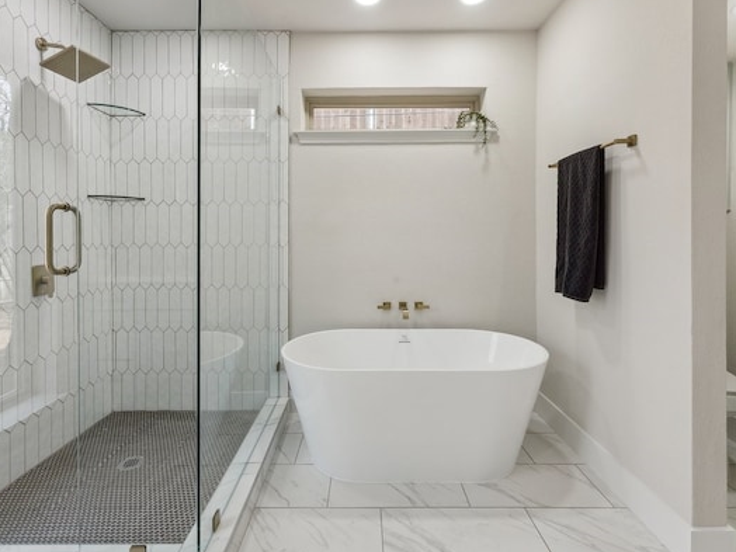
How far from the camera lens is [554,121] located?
104 inches

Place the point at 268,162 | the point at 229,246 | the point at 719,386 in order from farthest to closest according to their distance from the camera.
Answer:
the point at 268,162 > the point at 229,246 > the point at 719,386

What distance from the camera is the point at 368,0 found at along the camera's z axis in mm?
2519

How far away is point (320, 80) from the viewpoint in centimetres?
289

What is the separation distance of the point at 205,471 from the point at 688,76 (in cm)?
221

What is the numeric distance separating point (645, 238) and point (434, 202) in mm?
1364

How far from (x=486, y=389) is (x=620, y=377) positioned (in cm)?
62

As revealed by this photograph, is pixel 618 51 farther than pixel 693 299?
Yes

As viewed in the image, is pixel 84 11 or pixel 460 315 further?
pixel 460 315

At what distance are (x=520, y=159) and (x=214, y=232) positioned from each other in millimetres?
2124

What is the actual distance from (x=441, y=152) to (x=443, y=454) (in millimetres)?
1894

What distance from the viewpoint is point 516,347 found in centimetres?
258

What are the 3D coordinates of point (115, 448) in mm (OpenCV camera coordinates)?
(-938, 643, 1571)

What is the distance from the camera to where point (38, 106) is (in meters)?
2.02

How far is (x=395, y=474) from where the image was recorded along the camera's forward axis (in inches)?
79.9

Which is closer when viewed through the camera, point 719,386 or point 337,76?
point 719,386

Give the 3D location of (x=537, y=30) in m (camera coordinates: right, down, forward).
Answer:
(1.12, -1.63, 2.88)

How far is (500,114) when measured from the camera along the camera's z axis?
2888 millimetres

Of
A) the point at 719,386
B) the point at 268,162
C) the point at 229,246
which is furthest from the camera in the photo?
the point at 268,162

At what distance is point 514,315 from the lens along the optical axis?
115 inches

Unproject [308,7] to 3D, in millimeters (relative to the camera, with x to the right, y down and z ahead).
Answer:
(-359, -1603, 2589)

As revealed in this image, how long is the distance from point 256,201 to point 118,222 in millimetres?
783

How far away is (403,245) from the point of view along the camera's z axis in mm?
2915
